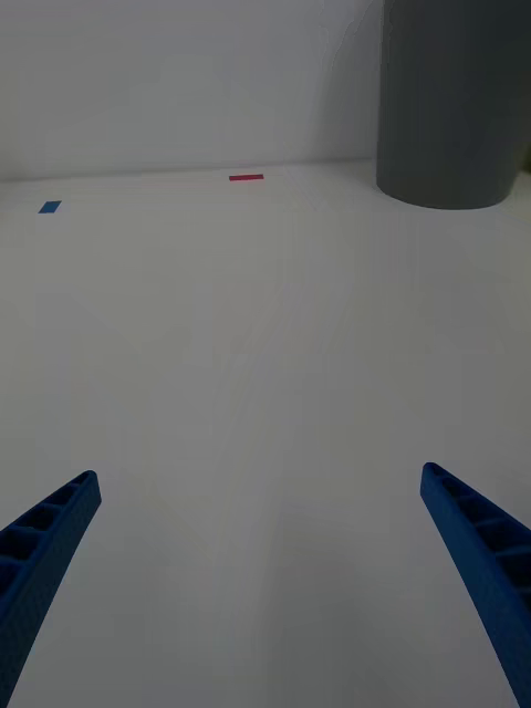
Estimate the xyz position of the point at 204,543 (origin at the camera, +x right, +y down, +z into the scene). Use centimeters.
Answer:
(-2.7, 8.6, 19.8)

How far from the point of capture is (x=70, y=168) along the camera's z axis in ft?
1.90

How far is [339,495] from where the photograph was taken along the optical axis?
0.703ft

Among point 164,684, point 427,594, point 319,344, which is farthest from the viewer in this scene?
point 319,344

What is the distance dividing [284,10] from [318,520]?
1.783 ft

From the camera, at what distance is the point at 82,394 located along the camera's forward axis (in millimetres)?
274

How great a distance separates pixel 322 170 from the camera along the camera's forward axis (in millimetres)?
575

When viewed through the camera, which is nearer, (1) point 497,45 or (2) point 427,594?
(2) point 427,594

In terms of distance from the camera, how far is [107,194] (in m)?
0.54

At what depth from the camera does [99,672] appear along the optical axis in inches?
6.35

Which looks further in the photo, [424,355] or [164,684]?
[424,355]

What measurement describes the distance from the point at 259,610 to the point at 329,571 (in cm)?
3.4

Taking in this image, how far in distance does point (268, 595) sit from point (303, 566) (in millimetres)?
19

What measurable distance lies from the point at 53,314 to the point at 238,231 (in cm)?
19.8

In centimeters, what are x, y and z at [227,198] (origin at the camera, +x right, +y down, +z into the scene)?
(-4.3, -18.7, 51.5)

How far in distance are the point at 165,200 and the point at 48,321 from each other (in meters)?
0.24

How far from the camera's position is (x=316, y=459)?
0.757ft

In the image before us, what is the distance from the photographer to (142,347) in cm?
30.7

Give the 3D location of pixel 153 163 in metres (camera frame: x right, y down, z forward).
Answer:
(-0.149, -0.260, 0.583)

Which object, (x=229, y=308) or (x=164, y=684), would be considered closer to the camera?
(x=164, y=684)

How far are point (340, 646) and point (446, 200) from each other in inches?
17.56

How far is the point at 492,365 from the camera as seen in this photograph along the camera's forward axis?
28.1 centimetres

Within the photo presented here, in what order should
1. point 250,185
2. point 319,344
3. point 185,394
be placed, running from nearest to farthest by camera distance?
point 185,394
point 319,344
point 250,185
